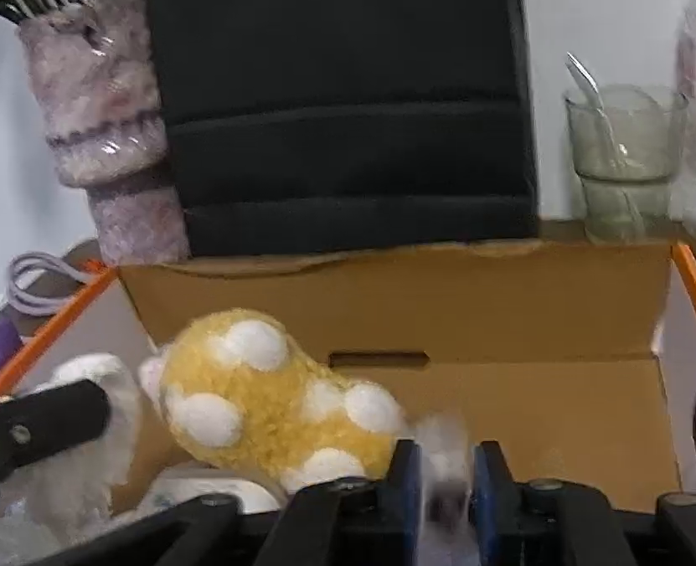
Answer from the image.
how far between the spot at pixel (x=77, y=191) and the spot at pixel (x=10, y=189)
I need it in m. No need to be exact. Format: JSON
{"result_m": 0.13}
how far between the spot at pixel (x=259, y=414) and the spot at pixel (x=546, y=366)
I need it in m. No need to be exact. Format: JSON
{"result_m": 0.17}
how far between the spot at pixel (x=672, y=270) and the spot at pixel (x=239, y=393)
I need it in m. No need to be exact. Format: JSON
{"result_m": 0.21}
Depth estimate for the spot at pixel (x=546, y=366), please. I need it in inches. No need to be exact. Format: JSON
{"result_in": 13}
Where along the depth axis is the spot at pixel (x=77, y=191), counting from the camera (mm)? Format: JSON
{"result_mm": 664}
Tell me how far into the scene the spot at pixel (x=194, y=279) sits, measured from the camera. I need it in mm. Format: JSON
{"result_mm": 361}
